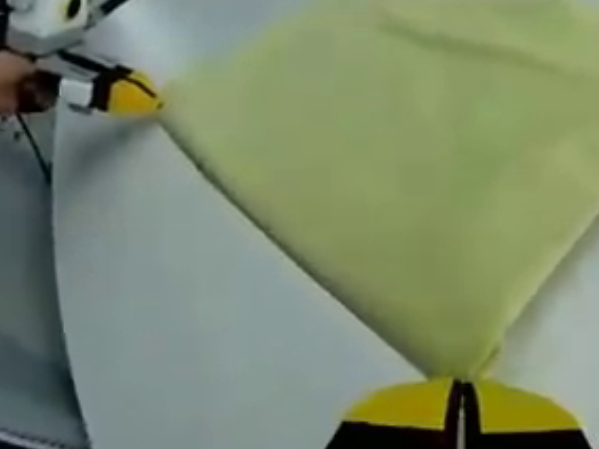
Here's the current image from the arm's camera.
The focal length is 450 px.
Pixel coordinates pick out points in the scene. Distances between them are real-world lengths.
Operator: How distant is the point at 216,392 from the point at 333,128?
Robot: Approx. 146 mm.
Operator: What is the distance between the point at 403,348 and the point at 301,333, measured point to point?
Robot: Approx. 40 mm.
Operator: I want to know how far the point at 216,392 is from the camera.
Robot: Approx. 162 mm.
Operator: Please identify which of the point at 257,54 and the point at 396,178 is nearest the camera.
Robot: The point at 396,178.
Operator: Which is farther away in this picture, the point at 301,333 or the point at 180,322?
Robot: The point at 180,322.
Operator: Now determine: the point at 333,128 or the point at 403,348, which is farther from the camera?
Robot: The point at 333,128.
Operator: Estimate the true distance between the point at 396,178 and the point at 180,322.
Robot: Approx. 115 mm.
